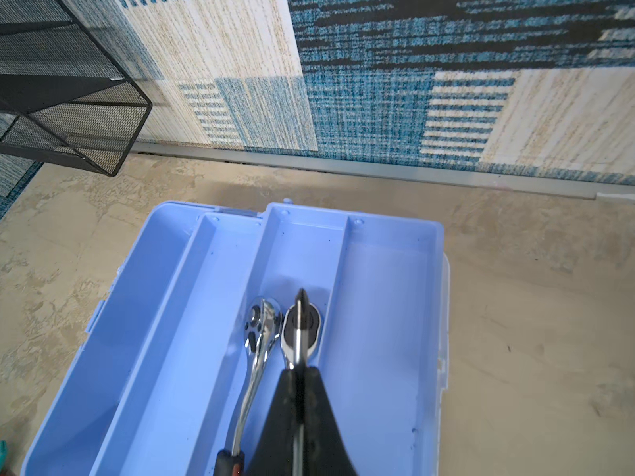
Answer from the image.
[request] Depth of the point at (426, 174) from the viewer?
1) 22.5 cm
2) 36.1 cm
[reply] 2
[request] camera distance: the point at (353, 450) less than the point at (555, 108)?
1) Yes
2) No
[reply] 1
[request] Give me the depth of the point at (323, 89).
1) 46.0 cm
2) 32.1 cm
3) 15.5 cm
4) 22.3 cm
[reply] 2
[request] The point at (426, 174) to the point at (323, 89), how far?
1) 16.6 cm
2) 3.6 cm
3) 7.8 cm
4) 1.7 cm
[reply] 1
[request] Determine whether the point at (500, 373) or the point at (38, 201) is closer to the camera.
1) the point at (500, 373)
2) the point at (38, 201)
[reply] 1
